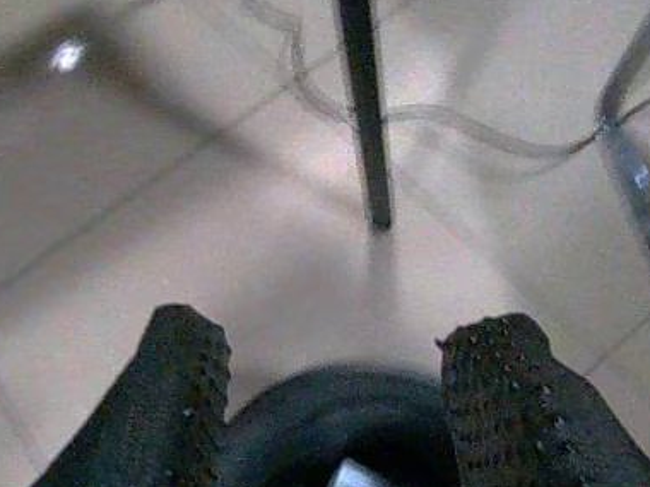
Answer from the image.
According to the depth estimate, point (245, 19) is 101.2 centimeters from the camera.
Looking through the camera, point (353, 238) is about 82.6 centimeters away.
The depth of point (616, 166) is 81.9 centimeters.
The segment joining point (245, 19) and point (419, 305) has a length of 50.6 centimeters.
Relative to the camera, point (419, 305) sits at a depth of 77.6 centimeters.
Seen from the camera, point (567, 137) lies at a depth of 84.9 centimeters.
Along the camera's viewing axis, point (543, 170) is 83.4 centimeters out.
